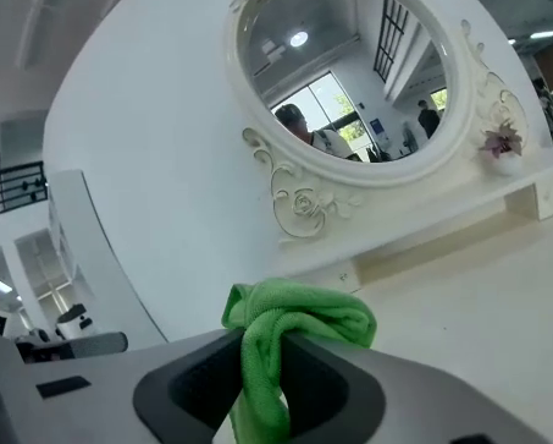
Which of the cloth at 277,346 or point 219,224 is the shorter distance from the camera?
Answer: The cloth at 277,346
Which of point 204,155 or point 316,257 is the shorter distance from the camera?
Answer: Point 316,257
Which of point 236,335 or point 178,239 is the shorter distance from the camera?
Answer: Point 236,335
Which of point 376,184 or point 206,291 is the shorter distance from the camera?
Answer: Point 376,184
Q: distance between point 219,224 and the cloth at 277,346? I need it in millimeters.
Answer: Roughly 533 millimeters
